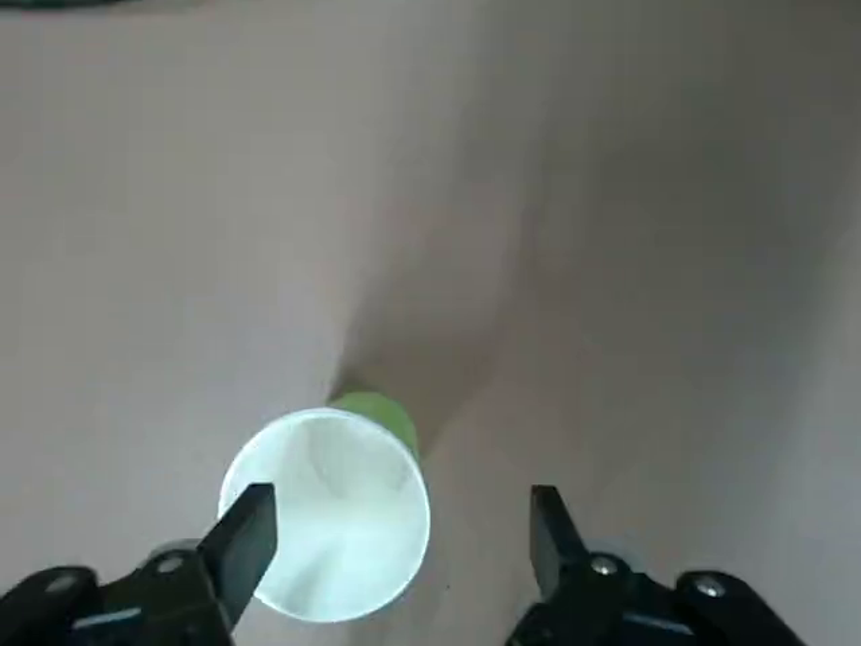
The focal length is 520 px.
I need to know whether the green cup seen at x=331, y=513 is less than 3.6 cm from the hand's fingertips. Nope.
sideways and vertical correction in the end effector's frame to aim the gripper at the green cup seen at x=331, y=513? Left: 3.6 cm / down: 3.7 cm.
